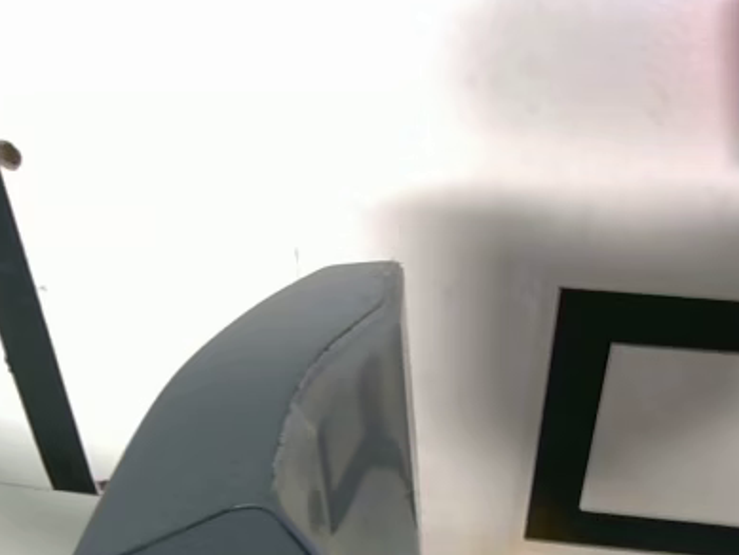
**what depth is the single straight black tape strip near (12, 299) at
(in cm)**
25.5 cm

**Say how far point (71, 500) is from the single straight black tape strip near (12, 299). (in cm)**
9.5 cm

**What is the distance between the camera and point (504, 325)? (in cm)**
22.7 cm

